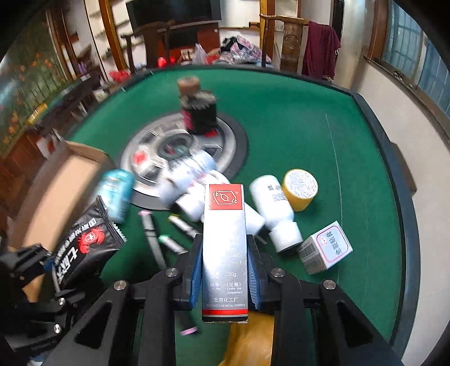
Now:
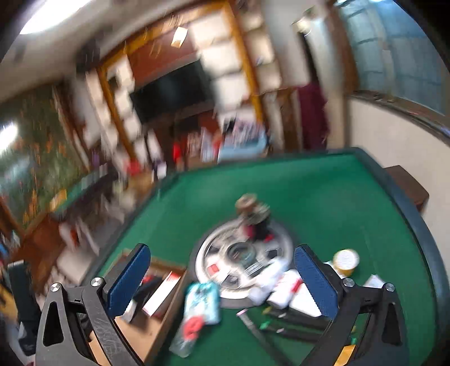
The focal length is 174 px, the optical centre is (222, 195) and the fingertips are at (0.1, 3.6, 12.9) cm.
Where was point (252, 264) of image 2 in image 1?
[180, 157]
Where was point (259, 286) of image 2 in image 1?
[172, 181]
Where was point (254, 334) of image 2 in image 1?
[151, 242]
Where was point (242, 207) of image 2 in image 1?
[181, 87]
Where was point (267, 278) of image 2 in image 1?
[183, 172]
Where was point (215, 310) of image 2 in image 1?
[120, 203]
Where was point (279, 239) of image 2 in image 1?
[226, 137]
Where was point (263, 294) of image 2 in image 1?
[174, 192]
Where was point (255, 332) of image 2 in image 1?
[152, 240]
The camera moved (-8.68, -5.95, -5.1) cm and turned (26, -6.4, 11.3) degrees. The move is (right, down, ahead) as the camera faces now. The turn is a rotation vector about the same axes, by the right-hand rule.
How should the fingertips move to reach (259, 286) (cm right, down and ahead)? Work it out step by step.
Match in image 1: (172, 181)
Lens distortion: too large to triangulate
Depth by eye ≈ 23.3 cm
Right of the camera ≈ 5.6 cm
Down from the camera ≈ 13.9 cm
Offset = (right, down, depth) - fingertips = (5.6, 13.9, 23.3) - (0.1, 3.6, 12.9) = (5.5, 10.3, 10.4) cm
If I closed now, would that point be between the fingertips? no
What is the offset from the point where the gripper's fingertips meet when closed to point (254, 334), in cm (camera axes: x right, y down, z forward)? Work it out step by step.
Match in image 1: (151, 242)
Lens distortion: too large to triangulate
Depth by eye ≈ 18.8 cm
Right of the camera ≈ 4.7 cm
Down from the camera ≈ 20.1 cm
Offset = (right, down, depth) - fingertips = (4.7, 20.1, 18.8) - (0.1, 3.6, 12.9) = (4.6, 16.5, 5.9) cm
If I closed now, would that point be between the fingertips? no
